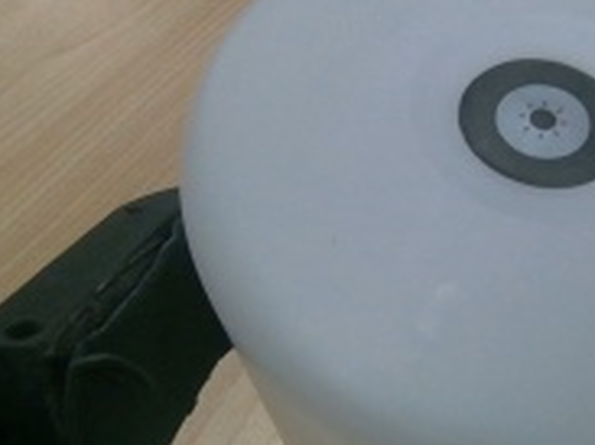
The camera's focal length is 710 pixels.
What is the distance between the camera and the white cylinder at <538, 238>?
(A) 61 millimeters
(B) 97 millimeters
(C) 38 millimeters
(A)
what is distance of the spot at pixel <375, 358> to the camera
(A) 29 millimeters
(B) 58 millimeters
(B)
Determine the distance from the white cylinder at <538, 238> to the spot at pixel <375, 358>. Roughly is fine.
18 millimeters.
